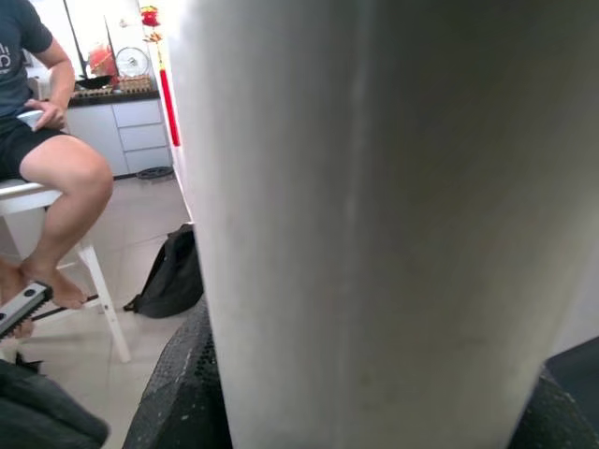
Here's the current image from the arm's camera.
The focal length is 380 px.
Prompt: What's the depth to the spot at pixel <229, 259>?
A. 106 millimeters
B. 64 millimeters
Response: B

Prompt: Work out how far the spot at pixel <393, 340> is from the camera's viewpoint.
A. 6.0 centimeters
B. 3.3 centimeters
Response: A

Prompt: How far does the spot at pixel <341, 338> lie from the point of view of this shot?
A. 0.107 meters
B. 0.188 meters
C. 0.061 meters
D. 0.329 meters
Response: C

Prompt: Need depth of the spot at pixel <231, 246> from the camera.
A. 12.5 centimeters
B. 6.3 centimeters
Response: B

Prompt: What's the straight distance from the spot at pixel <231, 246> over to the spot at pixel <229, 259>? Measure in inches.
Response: 0.1 inches.

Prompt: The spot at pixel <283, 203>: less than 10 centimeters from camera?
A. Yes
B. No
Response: A

